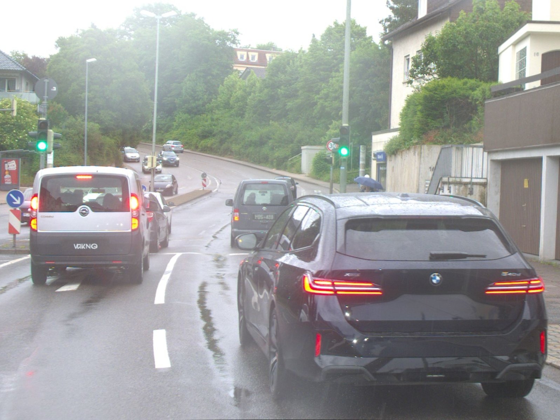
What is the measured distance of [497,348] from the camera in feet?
24.2

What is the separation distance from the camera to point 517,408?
7485 millimetres

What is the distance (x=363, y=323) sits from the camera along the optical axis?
741 centimetres

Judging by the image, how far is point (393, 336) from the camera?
7.37 meters

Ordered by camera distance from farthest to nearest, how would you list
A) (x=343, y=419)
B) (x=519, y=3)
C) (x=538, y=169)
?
(x=519, y=3), (x=538, y=169), (x=343, y=419)

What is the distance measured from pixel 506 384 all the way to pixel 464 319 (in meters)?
0.49

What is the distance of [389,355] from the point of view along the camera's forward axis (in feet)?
24.3

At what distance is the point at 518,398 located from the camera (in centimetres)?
758

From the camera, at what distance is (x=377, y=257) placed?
733 centimetres

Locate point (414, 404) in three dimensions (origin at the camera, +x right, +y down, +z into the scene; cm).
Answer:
(82, 118, 732)

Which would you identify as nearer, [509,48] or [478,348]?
[478,348]

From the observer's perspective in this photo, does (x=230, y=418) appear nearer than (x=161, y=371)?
Yes

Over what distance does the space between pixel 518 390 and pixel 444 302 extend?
69cm

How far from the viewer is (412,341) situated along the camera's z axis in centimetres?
735

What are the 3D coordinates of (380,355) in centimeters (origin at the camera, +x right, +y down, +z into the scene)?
(62, 88, 735)

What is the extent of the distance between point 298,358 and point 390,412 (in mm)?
652

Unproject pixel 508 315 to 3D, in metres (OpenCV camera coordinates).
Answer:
(1.44, 0.66, 7.55)

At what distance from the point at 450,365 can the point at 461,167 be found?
2846 centimetres

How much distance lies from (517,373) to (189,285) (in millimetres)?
11653

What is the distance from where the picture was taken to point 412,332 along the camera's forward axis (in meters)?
7.39

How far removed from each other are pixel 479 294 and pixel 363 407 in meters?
1.00

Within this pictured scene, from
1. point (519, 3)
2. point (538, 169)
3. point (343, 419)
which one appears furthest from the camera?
point (519, 3)

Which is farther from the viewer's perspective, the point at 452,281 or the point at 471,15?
the point at 471,15
